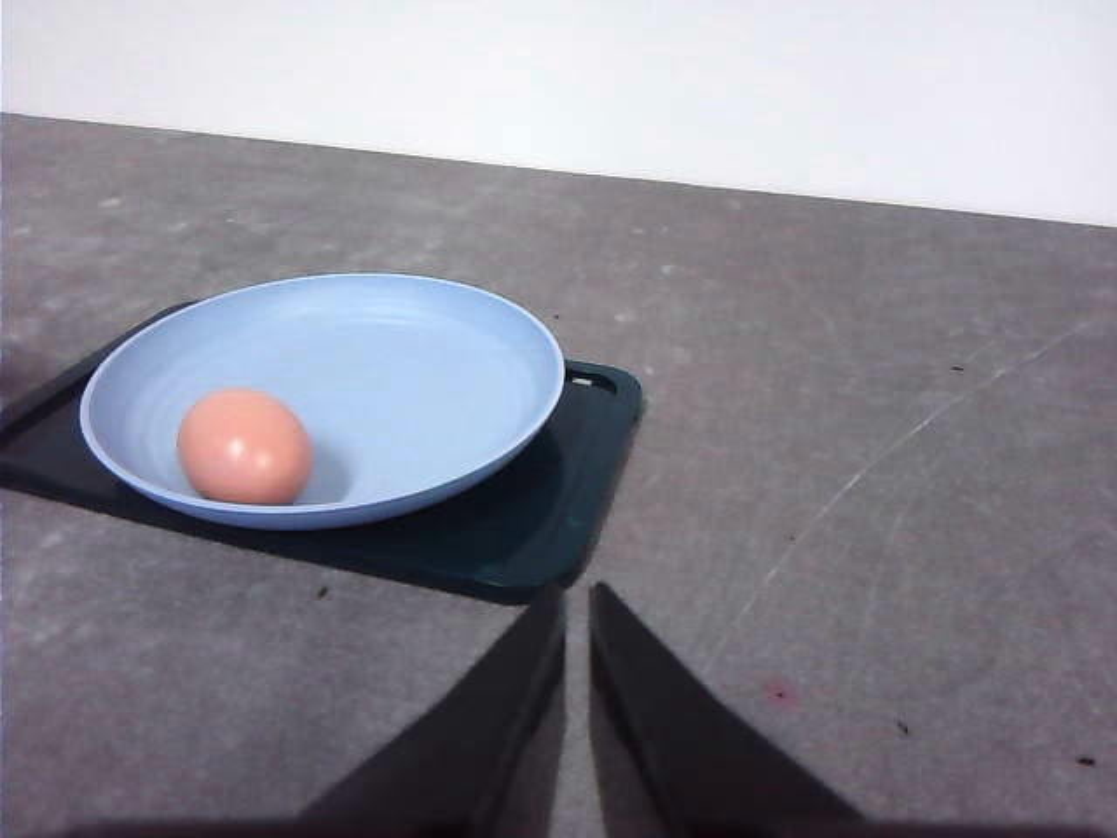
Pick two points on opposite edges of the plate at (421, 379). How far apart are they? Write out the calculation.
Real size ~ 18.7 cm
Opposite edges: (81, 401), (555, 401)
Size in pixels = 555 - 81 = 474 px
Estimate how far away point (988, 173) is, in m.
0.641
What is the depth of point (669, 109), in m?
0.664
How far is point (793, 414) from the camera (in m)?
0.389
